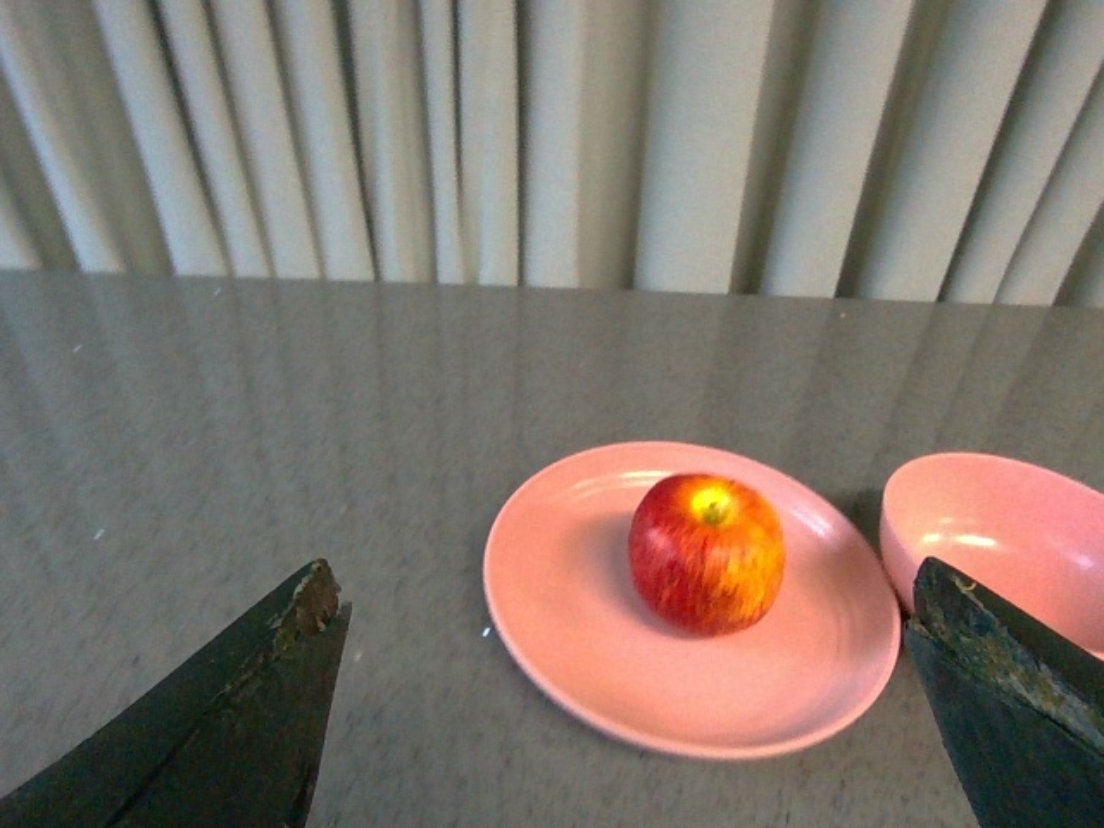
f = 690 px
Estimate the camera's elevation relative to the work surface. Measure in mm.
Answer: 265 millimeters.
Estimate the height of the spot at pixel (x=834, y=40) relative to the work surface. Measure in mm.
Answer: 227 millimeters.
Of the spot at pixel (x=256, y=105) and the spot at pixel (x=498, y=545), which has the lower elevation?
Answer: The spot at pixel (x=498, y=545).
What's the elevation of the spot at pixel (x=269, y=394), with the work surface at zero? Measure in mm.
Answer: 0 millimeters.
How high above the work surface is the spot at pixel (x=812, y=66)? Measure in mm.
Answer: 207 millimeters.
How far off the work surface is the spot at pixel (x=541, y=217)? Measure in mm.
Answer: 70 millimeters.
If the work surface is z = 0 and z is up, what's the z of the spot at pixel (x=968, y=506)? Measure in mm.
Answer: 33 millimeters.
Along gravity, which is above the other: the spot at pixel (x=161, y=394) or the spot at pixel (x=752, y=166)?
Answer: The spot at pixel (x=752, y=166).
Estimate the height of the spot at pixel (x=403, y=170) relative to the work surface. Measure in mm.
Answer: 107 millimeters.
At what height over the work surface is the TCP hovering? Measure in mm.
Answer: 191 millimeters.
